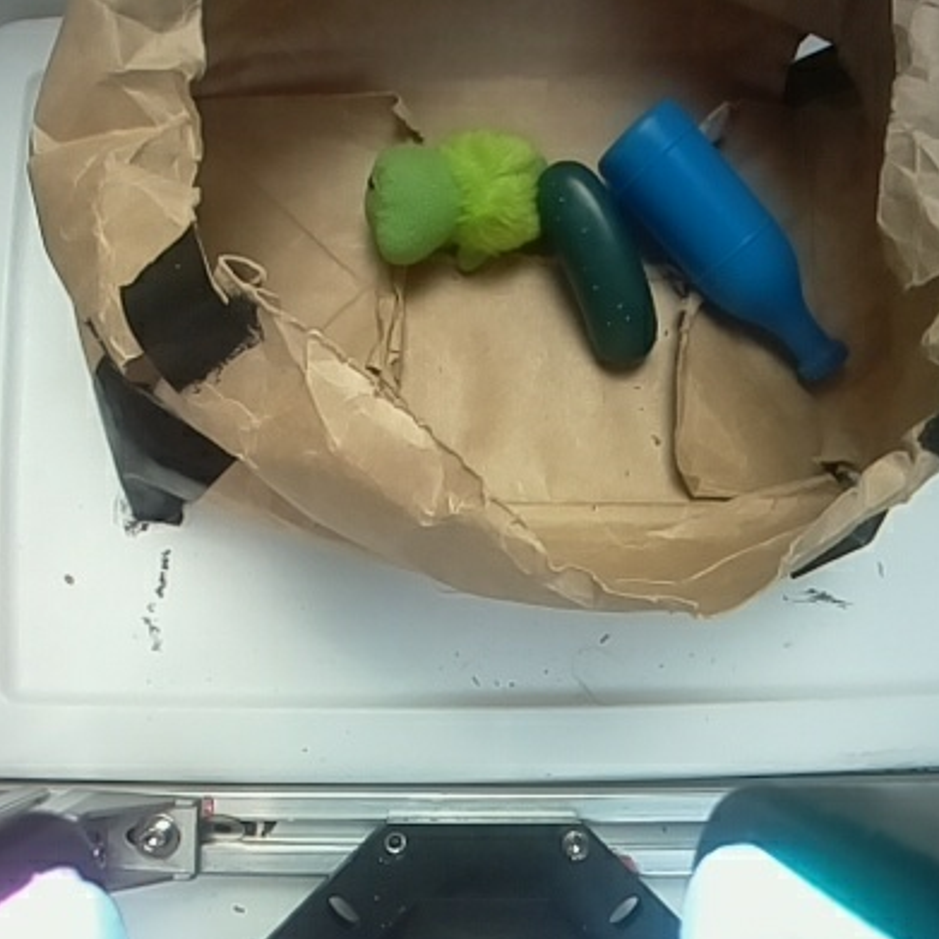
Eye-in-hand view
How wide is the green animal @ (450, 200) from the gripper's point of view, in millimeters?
about 37 millimeters

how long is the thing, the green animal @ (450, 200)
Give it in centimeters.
about 5.7 centimeters

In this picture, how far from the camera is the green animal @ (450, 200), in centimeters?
about 25.7 centimeters

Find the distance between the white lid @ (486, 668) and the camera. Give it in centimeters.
about 28.0 centimeters

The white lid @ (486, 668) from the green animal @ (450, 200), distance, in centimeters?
about 15.8 centimeters

